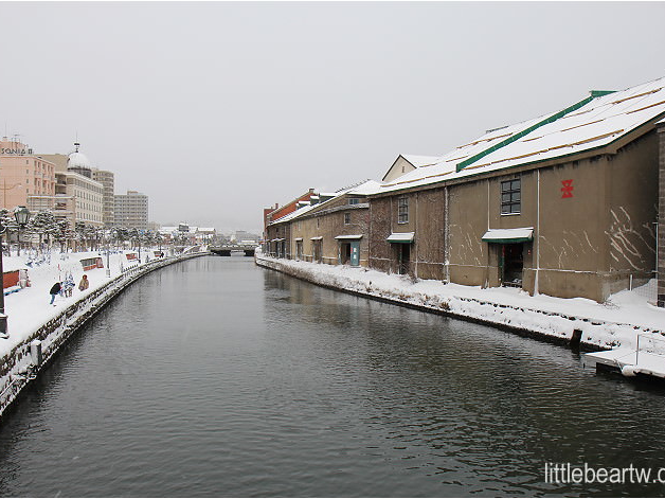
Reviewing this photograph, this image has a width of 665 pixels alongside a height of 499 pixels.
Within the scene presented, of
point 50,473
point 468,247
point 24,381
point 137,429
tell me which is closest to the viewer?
point 50,473

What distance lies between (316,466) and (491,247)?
24184 mm

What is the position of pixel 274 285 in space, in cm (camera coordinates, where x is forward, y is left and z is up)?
(5439, 600, -376)

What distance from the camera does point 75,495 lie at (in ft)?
31.4

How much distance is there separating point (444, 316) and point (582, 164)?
1103cm

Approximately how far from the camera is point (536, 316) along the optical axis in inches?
932

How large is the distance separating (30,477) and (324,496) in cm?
580

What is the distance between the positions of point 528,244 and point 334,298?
56.1 feet

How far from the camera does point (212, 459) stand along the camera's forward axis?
1099 centimetres

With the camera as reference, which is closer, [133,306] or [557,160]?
[557,160]

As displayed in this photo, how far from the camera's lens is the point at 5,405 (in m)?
13.6

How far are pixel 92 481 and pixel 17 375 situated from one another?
6.57 m

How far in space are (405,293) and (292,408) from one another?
2239 centimetres

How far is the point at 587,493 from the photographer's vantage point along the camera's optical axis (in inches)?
376

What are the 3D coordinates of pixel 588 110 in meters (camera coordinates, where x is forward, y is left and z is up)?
(34.37, -17.10, 9.27)

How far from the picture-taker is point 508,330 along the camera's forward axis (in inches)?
979

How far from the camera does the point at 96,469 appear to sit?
34.6 ft

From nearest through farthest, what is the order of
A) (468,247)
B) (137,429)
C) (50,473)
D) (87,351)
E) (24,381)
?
(50,473) < (137,429) < (24,381) < (87,351) < (468,247)

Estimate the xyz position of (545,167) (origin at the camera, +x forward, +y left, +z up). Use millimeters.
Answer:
(27566, -11423, 4359)

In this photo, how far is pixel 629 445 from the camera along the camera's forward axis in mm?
11443

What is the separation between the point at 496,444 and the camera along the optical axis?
459 inches

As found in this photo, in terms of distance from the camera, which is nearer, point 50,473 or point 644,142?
point 50,473

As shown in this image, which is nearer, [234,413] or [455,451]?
[455,451]
